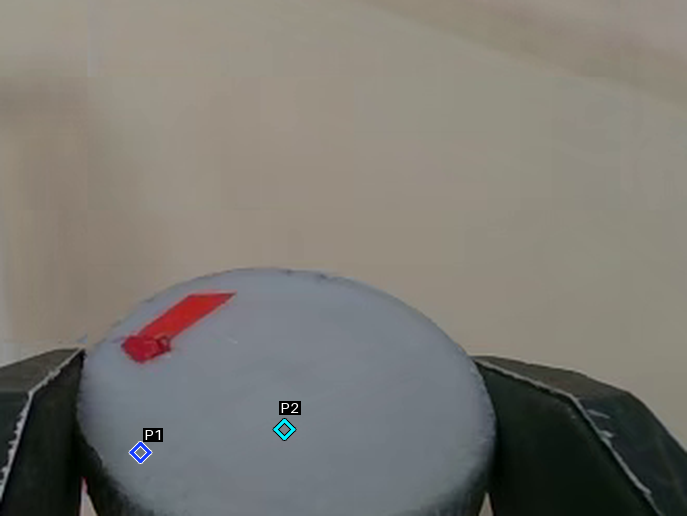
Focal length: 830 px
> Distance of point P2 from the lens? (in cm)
Maybe 8.6 centimetres.
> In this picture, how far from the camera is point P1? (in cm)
Roughly 8.1 centimetres from the viewpoint.
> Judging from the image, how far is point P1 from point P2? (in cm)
1.5 centimetres or so.
